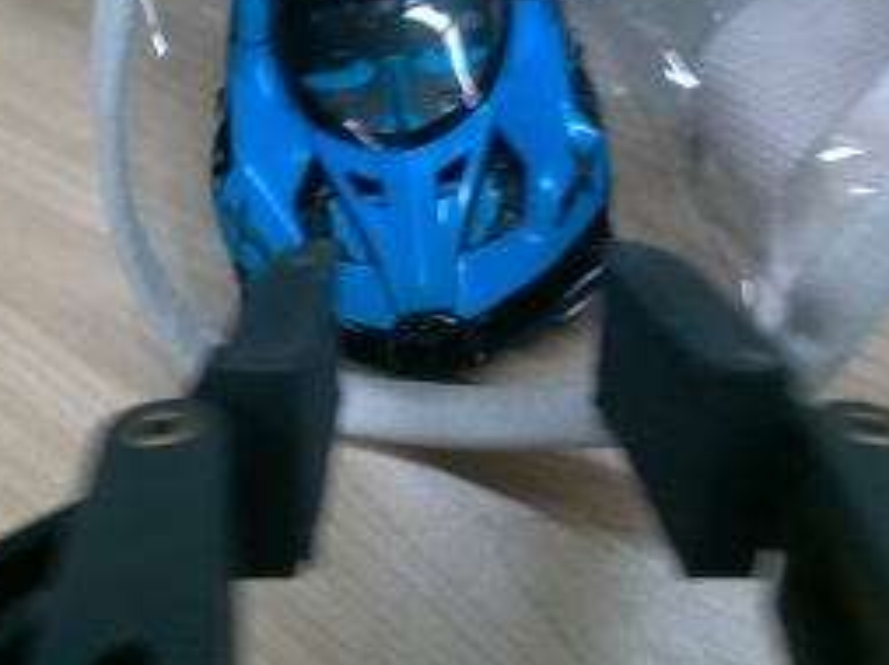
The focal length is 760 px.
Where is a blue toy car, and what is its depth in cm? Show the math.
Pixel: (411, 141)
Edges: (222, 105), (593, 105)
Size in the image = 593 − 222 = 371 px
Actual size ≈ 5.8 cm
Distance from the camera = focal length × actual size ÷ size in the image = 760 × 5.8 ÷ 371 = 11.9 cm
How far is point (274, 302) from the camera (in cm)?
8.2
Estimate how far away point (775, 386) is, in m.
0.068
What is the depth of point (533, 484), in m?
0.123
